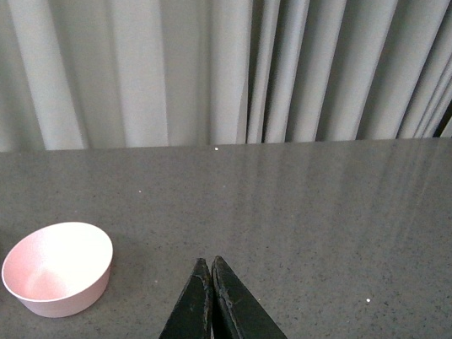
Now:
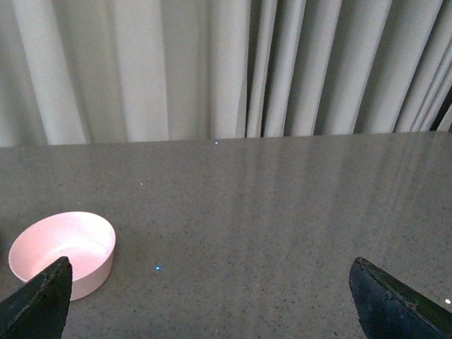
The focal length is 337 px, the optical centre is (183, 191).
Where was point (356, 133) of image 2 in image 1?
[358, 139]
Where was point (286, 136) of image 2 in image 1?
[287, 142]
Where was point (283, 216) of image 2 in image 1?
[285, 226]
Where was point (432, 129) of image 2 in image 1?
[435, 135]
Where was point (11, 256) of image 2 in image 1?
[4, 269]
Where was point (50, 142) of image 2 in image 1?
[47, 148]
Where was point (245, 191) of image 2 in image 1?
[246, 200]
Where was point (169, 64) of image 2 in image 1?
[168, 69]
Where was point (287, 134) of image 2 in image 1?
[288, 140]
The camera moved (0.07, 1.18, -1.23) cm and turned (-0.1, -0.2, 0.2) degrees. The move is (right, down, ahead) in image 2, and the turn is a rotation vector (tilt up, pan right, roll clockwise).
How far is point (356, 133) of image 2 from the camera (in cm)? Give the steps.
Same point in image 1: (358, 139)
Lens distortion: small
With the camera's turn undone = (358, 139) rotated by (0.1, 0.2, -0.2) degrees = (359, 138)
Disparity in y = 138 - 133 = 5 px, too small to triangulate
Depth ≈ 76.7 cm
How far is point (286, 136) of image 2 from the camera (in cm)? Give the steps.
Same point in image 1: (287, 142)
Lens distortion: small
With the camera's turn undone = (287, 142) rotated by (0.1, 0.2, -0.2) degrees = (288, 141)
Disparity in y = 141 - 136 = 5 px, too small to triangulate
Depth ≈ 75.0 cm
